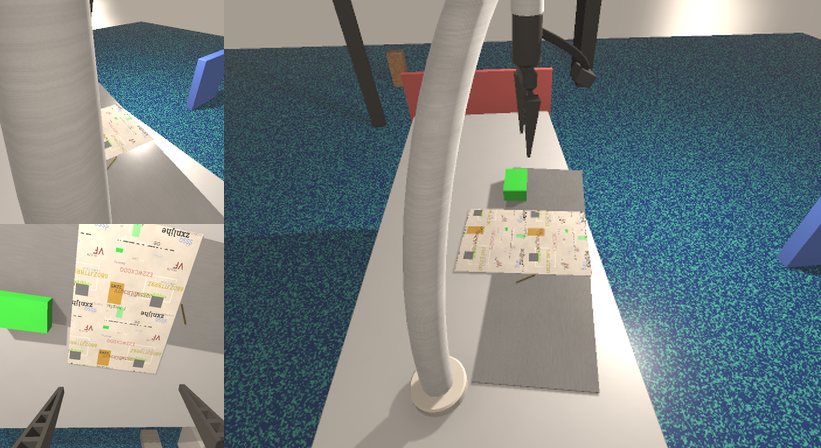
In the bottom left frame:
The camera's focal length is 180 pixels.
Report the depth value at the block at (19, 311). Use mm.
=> About 314 mm.
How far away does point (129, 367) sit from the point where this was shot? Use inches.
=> About 16.5 in.
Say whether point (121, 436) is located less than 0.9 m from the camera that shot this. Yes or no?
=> No.
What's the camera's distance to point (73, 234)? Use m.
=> About 0.297 m.
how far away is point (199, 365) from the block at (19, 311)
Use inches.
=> About 16.0 in.
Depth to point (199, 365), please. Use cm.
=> About 42.8 cm.
